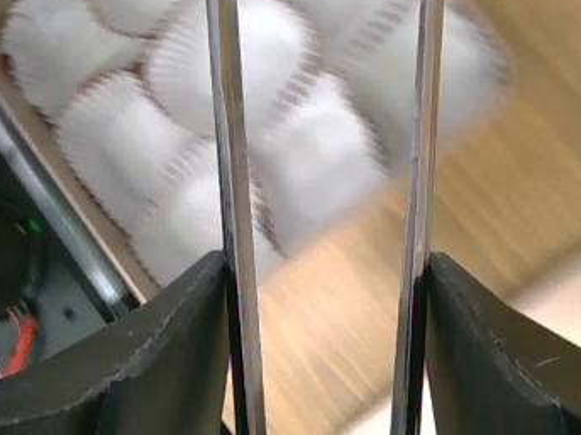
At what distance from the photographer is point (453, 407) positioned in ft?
0.36

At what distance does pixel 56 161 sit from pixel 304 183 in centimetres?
12.0

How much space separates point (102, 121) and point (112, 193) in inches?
1.39

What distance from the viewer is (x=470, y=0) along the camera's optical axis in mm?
305

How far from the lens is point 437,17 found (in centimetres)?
29.2

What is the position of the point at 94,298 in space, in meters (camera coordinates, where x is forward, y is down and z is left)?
(0.352, 0.043, 0.103)

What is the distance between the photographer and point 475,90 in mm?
289

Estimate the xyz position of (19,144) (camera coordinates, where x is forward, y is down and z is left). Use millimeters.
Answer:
(360, -39, 144)

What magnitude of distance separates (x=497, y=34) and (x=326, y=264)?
136 millimetres

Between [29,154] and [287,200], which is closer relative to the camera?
[287,200]

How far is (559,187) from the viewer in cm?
29.9

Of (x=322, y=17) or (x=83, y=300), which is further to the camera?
(x=83, y=300)

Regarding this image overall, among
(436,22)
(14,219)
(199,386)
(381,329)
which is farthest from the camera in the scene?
(14,219)

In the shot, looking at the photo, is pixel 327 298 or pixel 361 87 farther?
pixel 327 298

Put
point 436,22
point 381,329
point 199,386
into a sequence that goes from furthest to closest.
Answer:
1. point 381,329
2. point 436,22
3. point 199,386

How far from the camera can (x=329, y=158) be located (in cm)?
29.9

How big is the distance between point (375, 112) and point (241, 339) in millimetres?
183

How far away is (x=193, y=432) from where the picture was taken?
0.11 m

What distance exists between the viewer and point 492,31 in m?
0.30

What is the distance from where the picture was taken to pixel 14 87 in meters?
0.33

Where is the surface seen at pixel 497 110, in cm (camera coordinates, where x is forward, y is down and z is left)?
(30.4, -5.0, -9.6)

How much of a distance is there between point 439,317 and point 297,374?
0.735 ft

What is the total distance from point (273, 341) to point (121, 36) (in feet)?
0.55
